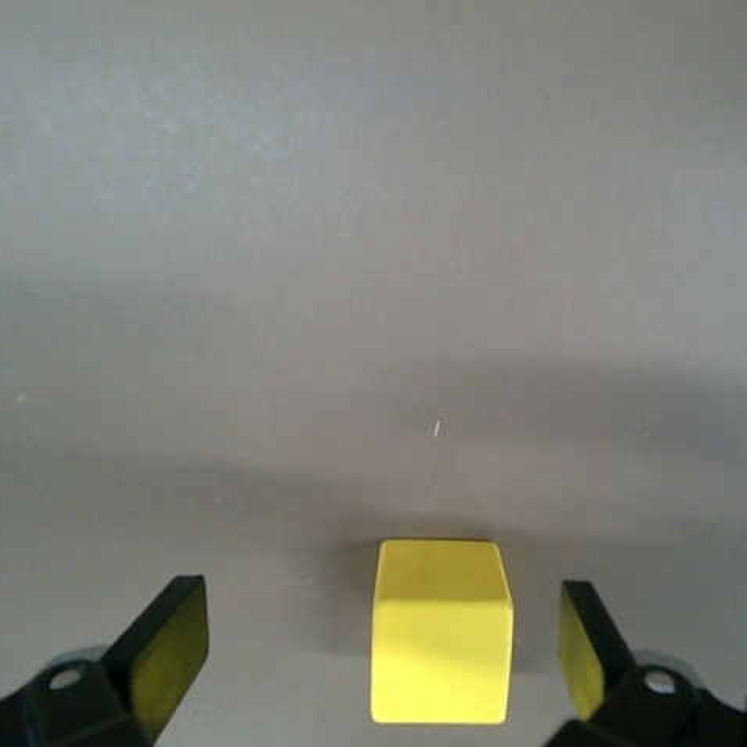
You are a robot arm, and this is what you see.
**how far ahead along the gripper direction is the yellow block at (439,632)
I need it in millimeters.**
That'd be 42 millimeters.

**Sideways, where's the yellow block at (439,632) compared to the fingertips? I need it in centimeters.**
Roughly 1.5 centimeters to the right for the yellow block at (439,632).

